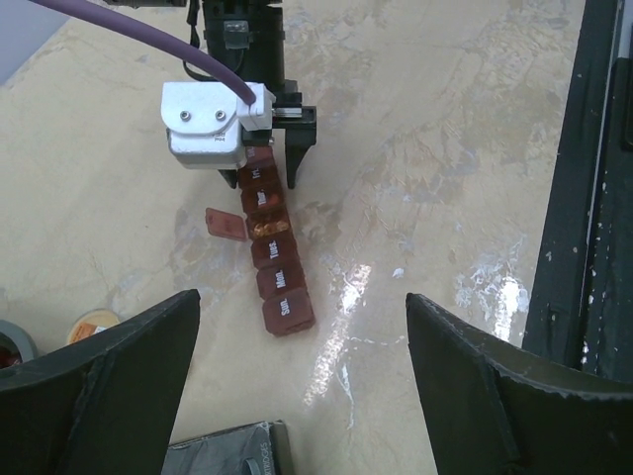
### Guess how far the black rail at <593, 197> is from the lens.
Around 34.7 cm

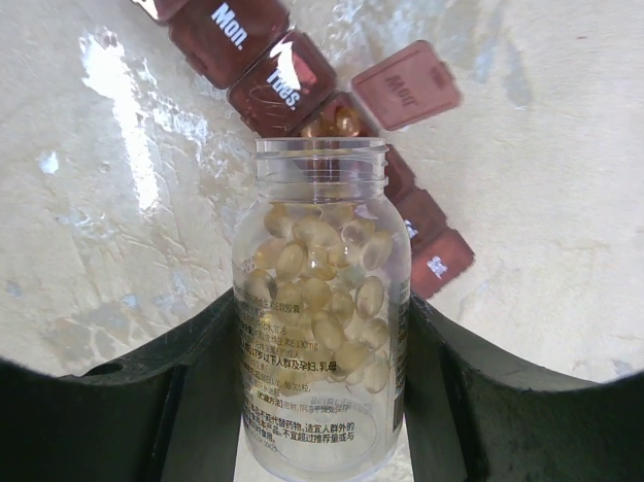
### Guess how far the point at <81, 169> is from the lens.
Around 18.2 cm

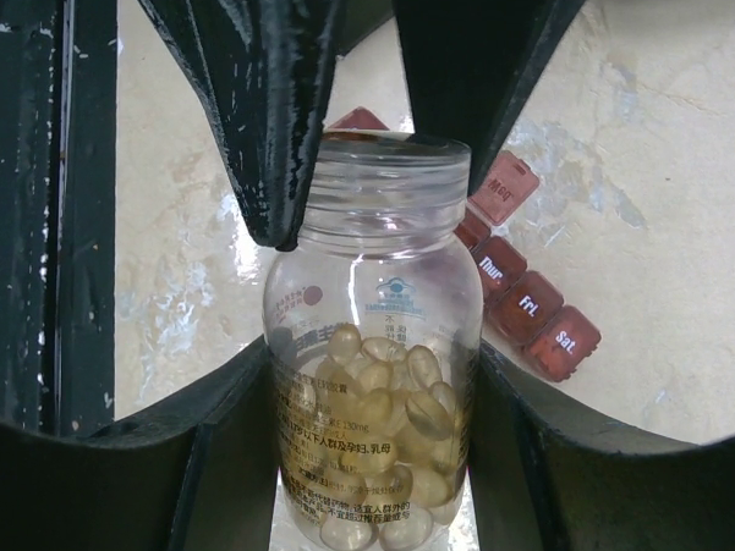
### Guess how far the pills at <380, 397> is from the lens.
Around 9.9 cm

